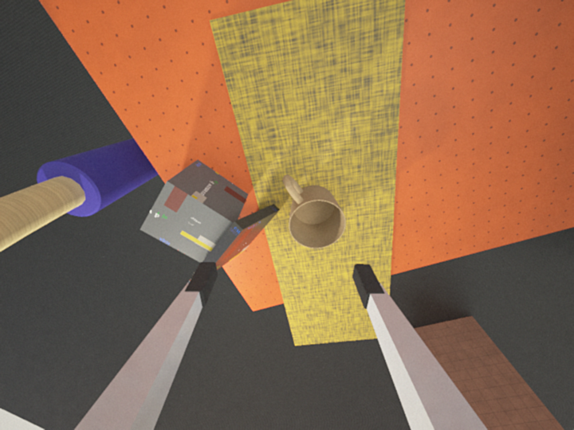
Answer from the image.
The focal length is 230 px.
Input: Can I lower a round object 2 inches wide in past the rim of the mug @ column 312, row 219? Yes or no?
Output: yes
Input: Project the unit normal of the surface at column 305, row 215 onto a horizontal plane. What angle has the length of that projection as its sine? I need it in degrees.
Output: 0
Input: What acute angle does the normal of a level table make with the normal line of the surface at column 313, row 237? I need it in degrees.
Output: 87
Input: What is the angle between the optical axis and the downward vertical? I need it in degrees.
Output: 28
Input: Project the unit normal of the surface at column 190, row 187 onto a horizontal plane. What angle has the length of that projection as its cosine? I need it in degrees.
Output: 0
